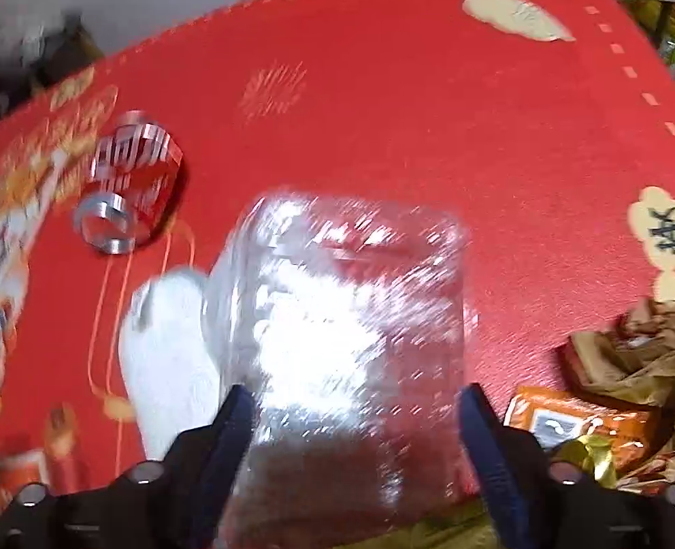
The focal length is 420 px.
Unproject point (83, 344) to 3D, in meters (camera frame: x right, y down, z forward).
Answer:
(-0.198, 0.054, 0.280)

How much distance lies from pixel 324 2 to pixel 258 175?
238mm

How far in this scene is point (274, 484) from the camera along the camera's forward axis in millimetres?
192

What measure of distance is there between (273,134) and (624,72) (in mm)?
286

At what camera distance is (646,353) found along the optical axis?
137mm

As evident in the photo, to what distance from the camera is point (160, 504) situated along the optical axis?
0.068 m

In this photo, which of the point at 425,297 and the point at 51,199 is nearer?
the point at 425,297

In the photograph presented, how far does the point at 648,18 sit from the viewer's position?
0.869 m

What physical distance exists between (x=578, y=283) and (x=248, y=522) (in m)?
0.216

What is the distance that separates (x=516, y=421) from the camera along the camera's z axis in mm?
180

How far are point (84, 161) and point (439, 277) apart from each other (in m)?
0.391

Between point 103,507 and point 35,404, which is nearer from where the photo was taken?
point 103,507

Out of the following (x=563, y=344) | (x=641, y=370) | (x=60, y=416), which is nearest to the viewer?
(x=641, y=370)

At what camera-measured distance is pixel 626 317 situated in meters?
0.169

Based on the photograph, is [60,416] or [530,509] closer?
[530,509]

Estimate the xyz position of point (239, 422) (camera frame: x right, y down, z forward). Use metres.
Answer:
(-0.026, 0.039, 0.103)

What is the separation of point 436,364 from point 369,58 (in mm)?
255

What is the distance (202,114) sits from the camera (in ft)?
1.137

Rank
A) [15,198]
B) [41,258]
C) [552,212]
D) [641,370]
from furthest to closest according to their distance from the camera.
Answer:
[15,198] → [41,258] → [552,212] → [641,370]

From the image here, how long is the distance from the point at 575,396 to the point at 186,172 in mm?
314

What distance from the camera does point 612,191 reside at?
0.701 ft

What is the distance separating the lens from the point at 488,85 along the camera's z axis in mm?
272

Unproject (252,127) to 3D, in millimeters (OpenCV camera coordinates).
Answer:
(-68, -117, 317)
